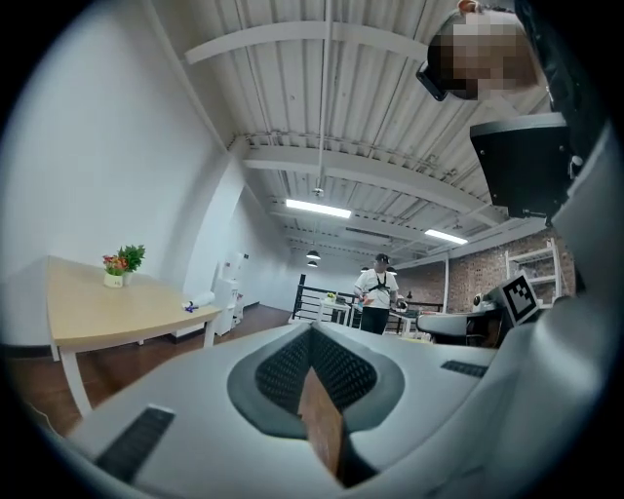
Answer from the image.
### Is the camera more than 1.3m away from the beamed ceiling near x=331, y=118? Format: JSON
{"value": true}

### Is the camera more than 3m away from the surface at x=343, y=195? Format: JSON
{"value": true}

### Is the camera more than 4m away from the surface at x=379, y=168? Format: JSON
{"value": false}

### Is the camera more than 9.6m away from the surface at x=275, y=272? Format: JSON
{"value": false}

